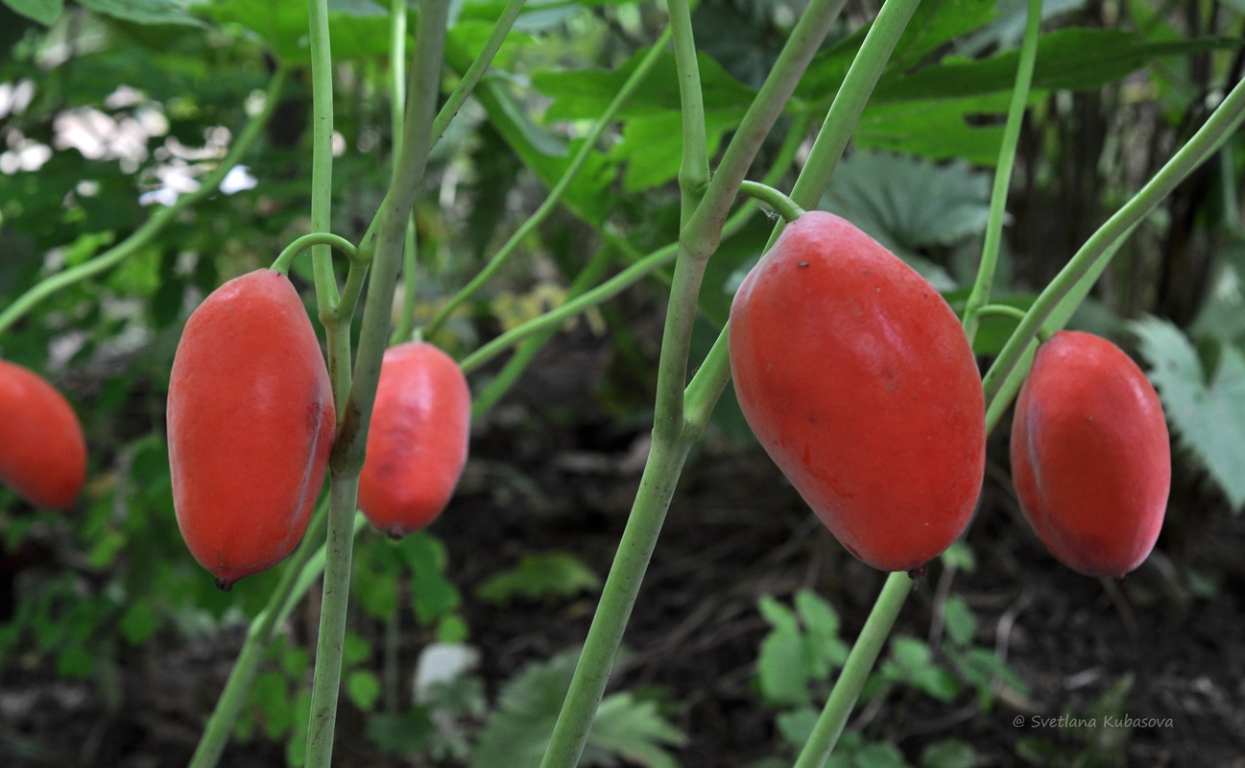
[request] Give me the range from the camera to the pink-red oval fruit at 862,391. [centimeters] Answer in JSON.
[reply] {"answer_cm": 20.4}
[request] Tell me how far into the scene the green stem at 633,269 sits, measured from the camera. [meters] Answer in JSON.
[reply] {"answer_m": 0.313}
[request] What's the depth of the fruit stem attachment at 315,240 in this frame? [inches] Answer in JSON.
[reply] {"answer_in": 8.6}
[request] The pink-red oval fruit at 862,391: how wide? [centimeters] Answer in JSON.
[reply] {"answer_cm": 3.3}
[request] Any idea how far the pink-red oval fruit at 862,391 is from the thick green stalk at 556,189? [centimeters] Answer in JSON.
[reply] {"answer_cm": 13.5}
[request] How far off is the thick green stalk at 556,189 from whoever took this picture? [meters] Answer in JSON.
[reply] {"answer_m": 0.322}
